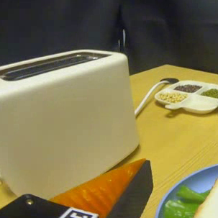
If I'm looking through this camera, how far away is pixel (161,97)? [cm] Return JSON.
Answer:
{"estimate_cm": 51.6}
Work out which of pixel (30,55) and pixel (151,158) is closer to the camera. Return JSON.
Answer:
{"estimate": "pixel (151,158)"}
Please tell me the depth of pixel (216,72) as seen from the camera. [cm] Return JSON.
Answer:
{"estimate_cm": 74.7}
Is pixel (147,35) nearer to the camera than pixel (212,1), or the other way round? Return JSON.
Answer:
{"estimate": "pixel (212,1)"}
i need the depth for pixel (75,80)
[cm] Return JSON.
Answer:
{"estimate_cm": 23.5}
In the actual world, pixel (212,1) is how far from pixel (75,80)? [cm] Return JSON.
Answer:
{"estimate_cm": 68.0}
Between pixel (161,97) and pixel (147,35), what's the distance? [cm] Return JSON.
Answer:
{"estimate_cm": 53.3}
